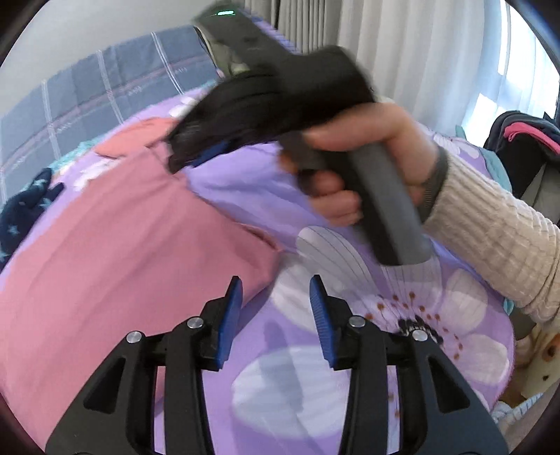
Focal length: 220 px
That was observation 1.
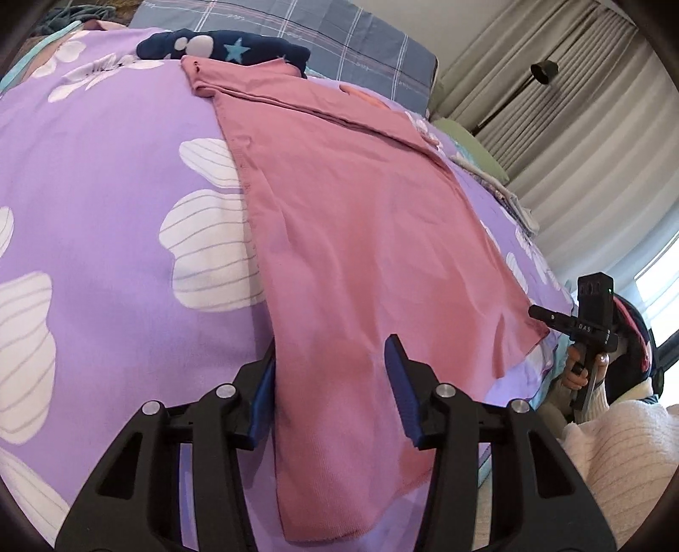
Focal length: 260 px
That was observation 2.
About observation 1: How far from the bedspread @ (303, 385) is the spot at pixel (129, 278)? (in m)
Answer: 0.147 metres
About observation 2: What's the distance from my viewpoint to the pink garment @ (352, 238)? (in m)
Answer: 0.184 metres
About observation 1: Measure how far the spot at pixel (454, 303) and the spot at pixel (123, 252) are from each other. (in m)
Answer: 0.291 metres
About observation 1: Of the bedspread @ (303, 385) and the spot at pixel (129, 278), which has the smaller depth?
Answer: the bedspread @ (303, 385)
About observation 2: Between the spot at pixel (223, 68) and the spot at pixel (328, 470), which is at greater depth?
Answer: the spot at pixel (223, 68)
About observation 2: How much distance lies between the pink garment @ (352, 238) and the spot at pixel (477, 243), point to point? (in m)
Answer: 0.220 metres
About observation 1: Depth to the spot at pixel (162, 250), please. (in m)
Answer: 0.153 metres
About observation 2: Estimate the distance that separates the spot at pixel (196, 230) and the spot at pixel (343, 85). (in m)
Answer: 0.694 metres
